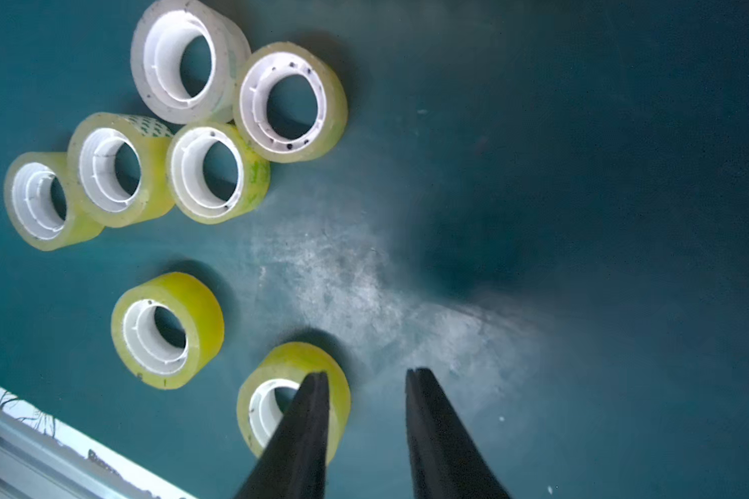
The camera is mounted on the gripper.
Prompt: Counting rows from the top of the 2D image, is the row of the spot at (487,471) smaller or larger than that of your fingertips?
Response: larger

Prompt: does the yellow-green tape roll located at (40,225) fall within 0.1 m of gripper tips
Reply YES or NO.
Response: NO

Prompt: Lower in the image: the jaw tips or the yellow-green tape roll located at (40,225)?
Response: the jaw tips

